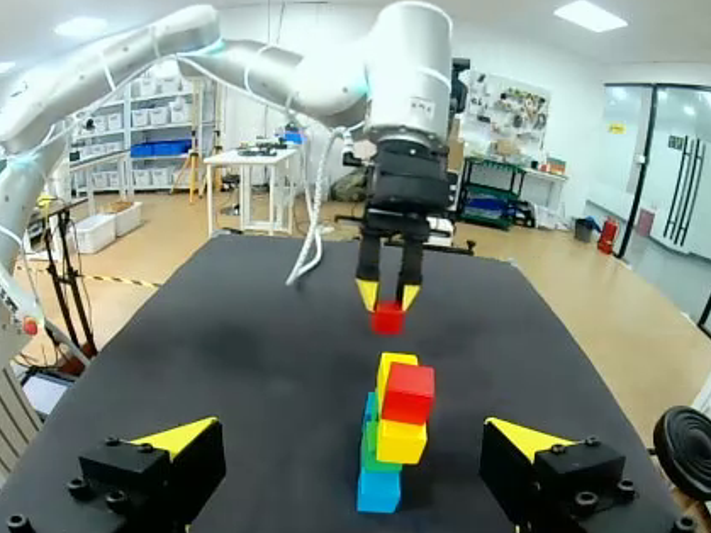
Planning a pinch grasp on the red cube near (409, 387): how wide is it?

3.1 cm

How far off is the yellow cube near (401, 442) from whoever took this picture?

22.6 cm

Depth of the red cube near (409, 387) from the viewer?

22.2 cm

